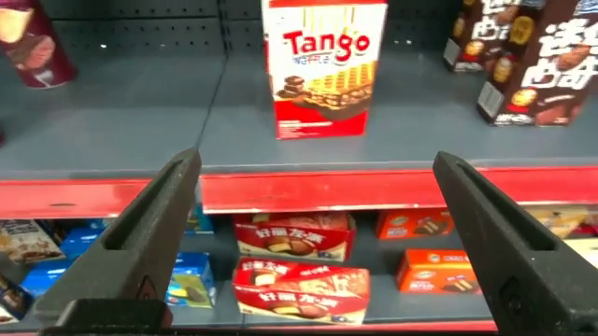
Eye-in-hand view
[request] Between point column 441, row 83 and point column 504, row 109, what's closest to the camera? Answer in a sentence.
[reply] In this photo, of point column 441, row 83 and point column 504, row 109, the one closer to the camera is point column 504, row 109.
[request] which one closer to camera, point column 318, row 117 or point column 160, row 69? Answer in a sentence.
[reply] Between point column 318, row 117 and point column 160, row 69, the one more in the foreground is point column 318, row 117.
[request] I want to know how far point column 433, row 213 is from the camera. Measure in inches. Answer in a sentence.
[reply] Point column 433, row 213 sits 25 inches from the camera.
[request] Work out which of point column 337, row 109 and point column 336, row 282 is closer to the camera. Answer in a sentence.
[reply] Between point column 336, row 282 and point column 337, row 109, the nearer to the camera turns out to be point column 337, row 109.
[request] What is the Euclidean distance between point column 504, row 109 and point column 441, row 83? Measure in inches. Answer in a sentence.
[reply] The actual distance between point column 504, row 109 and point column 441, row 83 is close to 4 inches.
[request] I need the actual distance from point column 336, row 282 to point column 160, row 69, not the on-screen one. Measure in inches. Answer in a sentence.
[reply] Measured point to point, point column 336, row 282 and point column 160, row 69 are 17 inches apart.
